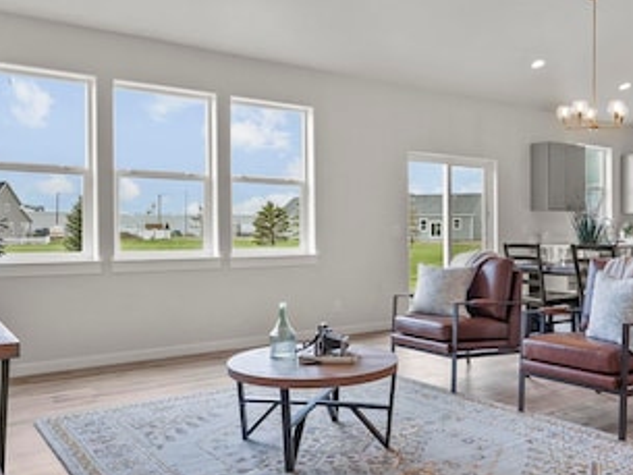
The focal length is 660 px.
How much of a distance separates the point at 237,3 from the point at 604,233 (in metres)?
5.15

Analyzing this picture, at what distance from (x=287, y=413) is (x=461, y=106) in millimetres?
5573

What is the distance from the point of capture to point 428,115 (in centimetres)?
746

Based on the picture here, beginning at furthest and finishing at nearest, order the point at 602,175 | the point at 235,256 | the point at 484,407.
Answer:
the point at 602,175
the point at 235,256
the point at 484,407

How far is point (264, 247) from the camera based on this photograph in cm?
645

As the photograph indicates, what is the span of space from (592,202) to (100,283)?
278 inches

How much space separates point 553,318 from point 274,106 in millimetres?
3255

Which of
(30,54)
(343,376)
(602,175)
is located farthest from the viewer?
(602,175)

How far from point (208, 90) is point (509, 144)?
403 cm

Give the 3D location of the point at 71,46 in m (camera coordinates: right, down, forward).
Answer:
(-1.88, -1.49, 5.45)

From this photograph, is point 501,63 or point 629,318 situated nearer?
point 629,318

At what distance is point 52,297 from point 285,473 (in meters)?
3.03

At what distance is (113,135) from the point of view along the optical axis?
5.66 metres

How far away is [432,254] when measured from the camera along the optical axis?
24.8 ft

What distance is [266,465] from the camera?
10.5ft

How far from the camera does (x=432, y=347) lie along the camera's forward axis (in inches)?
177

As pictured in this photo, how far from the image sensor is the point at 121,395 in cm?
465

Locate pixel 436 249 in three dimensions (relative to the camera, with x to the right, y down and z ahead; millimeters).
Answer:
(1423, 147, 7591)

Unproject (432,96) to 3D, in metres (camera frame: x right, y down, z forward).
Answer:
(1.36, -1.62, 7.50)

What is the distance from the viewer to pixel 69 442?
12.0 feet

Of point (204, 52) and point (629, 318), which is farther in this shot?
point (204, 52)

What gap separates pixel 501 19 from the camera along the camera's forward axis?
6087 millimetres
